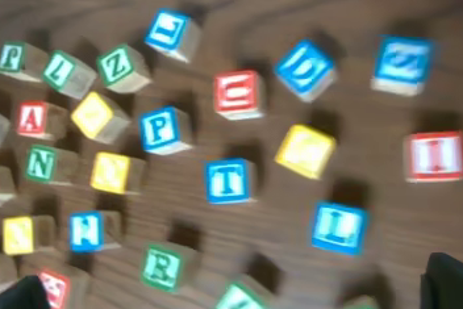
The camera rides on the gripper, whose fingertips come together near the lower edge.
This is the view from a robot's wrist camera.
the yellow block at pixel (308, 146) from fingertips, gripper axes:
Right by 5.8 cm, down by 5.3 cm and forward by 19.8 cm.
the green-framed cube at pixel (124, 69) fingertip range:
29.0 cm.
